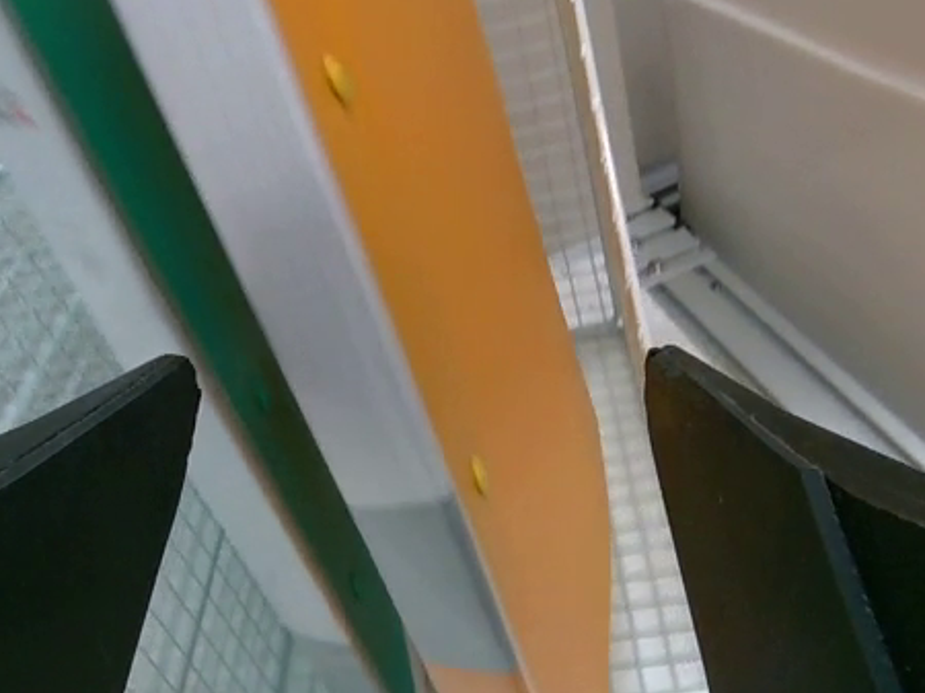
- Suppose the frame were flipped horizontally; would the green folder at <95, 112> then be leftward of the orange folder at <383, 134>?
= no
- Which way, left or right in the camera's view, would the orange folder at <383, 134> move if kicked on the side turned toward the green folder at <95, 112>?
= right
